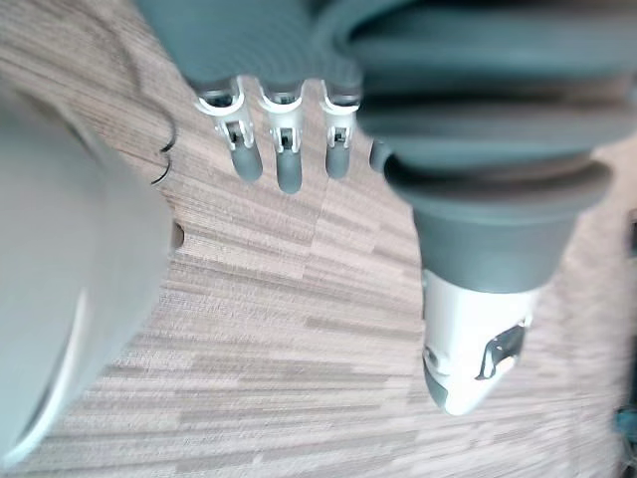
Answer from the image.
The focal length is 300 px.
Q1. Need to know the nearer one: the spot at pixel x=222, y=27 or the spot at pixel x=381, y=369. Reply in plain English.
A1. The spot at pixel x=222, y=27 is nearer.

Q2. Check whether the distance from the camera to the spot at pixel x=178, y=358 exceeds 40 centimeters. (Y/N)
A2. Y

Q3. Is the gap between the camera and the spot at pixel x=267, y=71 smaller than 20 centimeters? (Y/N)
A3. Y

Q4. what is distance between the spot at pixel x=381, y=369 and the spot at pixel x=267, y=71
Answer in centimeters. Reply in plain English.
A4. I get 94.2 centimeters.

Q5. The spot at pixel x=247, y=220: less than 28 centimeters from camera? (Y/N)
A5. N

Q6. Camera distance of the spot at pixel x=221, y=352, in centimeters? Reply in plain English.
A6. 62.1 centimeters, roughly.

